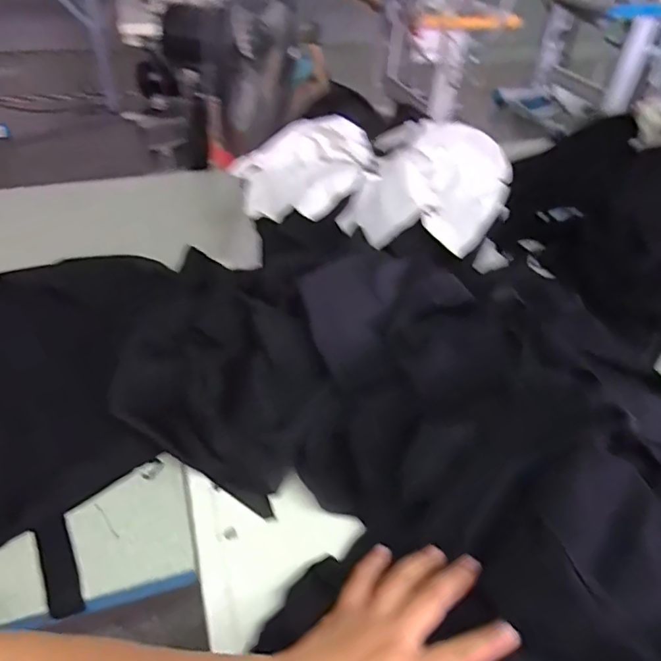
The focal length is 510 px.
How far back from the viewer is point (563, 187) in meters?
0.851

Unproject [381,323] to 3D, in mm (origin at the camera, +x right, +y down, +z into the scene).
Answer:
(56, -8, 561)

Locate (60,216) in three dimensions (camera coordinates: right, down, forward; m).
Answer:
(-0.541, -0.227, 1.029)

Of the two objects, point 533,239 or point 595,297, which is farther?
point 533,239

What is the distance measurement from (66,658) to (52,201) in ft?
3.010

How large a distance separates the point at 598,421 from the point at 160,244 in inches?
36.37

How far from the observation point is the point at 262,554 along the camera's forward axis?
0.460 metres

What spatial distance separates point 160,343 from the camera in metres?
0.586

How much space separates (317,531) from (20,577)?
0.845ft

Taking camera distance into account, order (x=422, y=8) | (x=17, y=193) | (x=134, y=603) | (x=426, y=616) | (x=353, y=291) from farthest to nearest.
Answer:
1. (x=422, y=8)
2. (x=17, y=193)
3. (x=353, y=291)
4. (x=134, y=603)
5. (x=426, y=616)

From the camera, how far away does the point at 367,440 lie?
1.575 feet

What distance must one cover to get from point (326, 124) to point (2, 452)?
1.846 feet

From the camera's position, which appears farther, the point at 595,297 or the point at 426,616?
the point at 595,297

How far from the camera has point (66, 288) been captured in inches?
28.29

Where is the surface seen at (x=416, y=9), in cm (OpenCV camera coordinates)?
(41.7, -155.6, 249.0)

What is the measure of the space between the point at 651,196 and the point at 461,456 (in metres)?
0.564

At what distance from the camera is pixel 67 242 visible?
41.29 inches

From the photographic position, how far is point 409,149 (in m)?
0.715

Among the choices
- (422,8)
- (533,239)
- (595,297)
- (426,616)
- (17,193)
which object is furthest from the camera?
(422,8)

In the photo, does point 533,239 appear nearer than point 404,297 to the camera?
No

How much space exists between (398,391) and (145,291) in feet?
1.249

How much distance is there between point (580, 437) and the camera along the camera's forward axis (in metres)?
0.393

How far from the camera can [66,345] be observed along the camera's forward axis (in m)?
0.618
